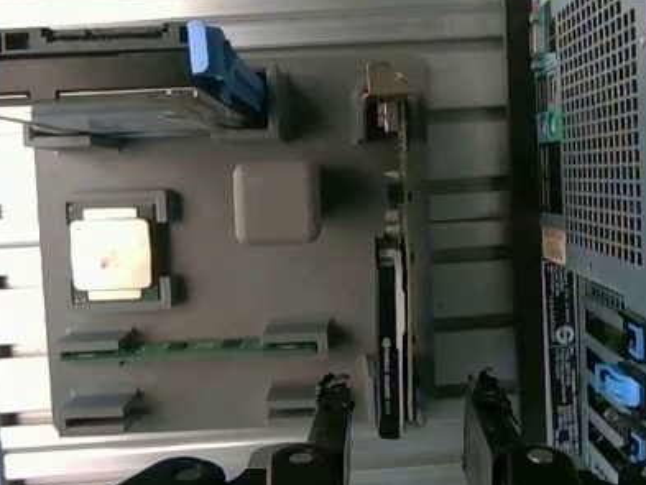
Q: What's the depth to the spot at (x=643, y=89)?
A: Approx. 0.212 m.
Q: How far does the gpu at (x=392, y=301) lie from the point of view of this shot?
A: Approx. 0.291 m.
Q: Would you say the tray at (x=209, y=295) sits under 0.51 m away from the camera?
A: Yes.
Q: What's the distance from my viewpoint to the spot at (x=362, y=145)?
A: Approx. 0.359 m.
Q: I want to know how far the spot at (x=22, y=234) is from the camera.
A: Approx. 0.379 m.
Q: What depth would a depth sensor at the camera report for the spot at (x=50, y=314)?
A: Approx. 0.376 m.
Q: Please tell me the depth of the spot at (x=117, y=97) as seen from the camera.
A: Approx. 0.221 m.
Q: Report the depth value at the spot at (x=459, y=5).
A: Approx. 0.353 m.
